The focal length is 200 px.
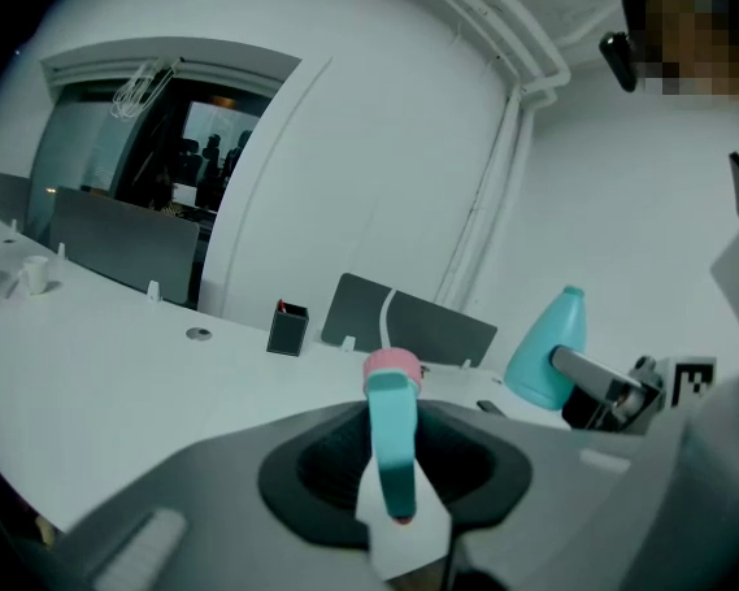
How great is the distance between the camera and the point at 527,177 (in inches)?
35.31

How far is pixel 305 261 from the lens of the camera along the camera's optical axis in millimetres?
774

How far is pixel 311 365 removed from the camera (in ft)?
1.63

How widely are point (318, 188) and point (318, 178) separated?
0.04m

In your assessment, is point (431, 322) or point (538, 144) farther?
point (538, 144)

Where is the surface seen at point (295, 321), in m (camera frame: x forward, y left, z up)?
(0.484, 0.189, -0.065)

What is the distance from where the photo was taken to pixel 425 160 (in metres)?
0.81

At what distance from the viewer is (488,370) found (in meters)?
0.87

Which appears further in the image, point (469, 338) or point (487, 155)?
point (487, 155)

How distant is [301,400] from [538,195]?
1.43 metres

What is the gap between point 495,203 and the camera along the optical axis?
0.99m

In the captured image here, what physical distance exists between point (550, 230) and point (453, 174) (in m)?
0.58

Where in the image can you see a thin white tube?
(383, 333)

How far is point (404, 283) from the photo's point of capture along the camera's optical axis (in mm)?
957

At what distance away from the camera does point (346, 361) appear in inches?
22.82

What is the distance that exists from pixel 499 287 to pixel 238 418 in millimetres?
1178

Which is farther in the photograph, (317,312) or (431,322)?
(317,312)

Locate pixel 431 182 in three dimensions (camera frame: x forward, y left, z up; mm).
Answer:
(849, -294, 553)
